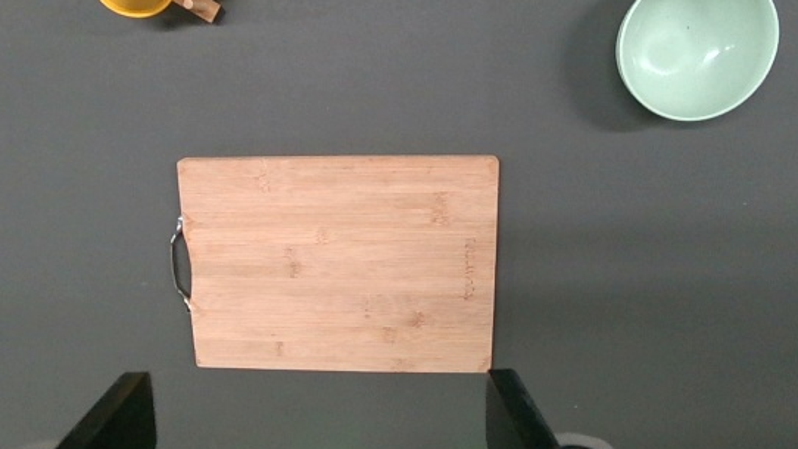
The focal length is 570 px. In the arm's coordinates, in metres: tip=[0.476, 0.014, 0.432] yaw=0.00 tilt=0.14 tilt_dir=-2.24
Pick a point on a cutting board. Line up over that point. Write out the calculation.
Cutting board: pixel (334, 262)
Spot straight below the gripper: (382, 170)
Offset right in the image ≈ -0.053 m
Offset up in the image ≈ -0.099 m
Image right, in the arm's axes = (cos(yaw), sin(yaw)) = (cos(0.00), sin(0.00)) = (1.000, 0.000)
Image up, in the arm's axes = (-sin(yaw), cos(yaw)) = (0.000, 1.000)
Move = offset right × image right + offset up × image up = -0.053 × (1.000, 0.000) + (-0.099) × (0.000, 1.000) = (-0.053, -0.099) m
New position = tip + move = (0.476, 0.014) + (-0.053, -0.099) = (0.423, -0.085) m
Distance to move = √((-0.053)² + (-0.099)²) = 0.112 m
Lined up to begin with (within 0.02 m)? 0.112 ≥ 0.02, so no
